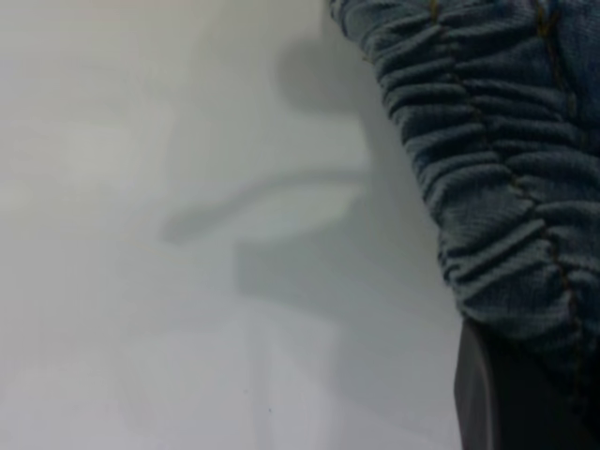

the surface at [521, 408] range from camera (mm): 92
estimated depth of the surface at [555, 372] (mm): 106
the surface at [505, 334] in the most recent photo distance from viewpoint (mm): 120
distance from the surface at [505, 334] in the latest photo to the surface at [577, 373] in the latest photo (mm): 18
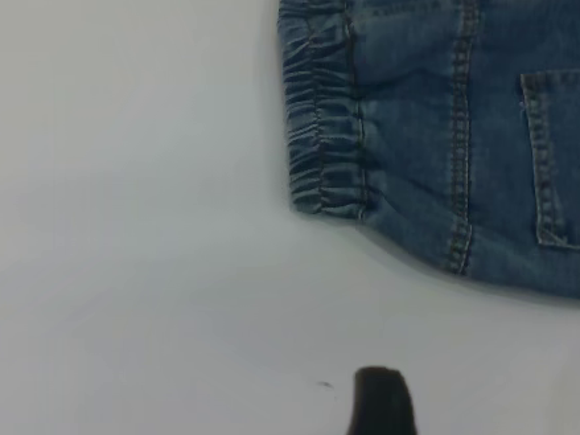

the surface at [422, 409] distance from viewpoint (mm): 421
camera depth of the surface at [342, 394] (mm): 430
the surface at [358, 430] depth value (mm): 105
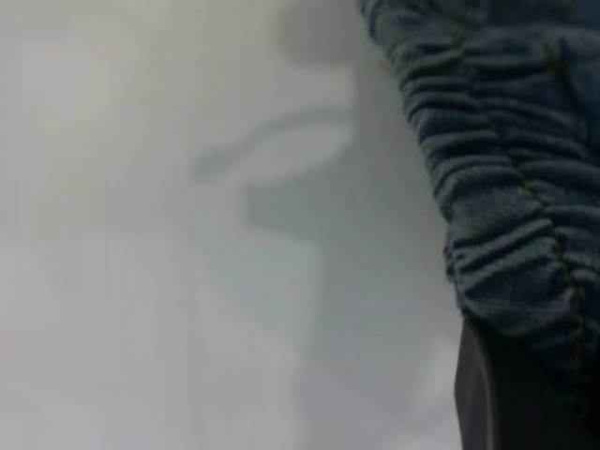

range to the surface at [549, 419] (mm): 90
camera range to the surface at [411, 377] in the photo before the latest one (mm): 430
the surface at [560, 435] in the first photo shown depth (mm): 85
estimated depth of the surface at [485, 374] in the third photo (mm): 105
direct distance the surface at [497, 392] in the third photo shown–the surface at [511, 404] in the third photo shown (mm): 4
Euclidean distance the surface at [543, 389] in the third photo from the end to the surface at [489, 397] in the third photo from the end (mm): 10
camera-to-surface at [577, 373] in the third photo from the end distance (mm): 104
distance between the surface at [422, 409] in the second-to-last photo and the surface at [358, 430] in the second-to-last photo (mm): 330
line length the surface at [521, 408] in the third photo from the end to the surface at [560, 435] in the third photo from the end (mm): 8
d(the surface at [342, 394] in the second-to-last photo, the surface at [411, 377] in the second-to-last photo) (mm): 38
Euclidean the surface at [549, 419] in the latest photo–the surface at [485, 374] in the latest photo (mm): 17
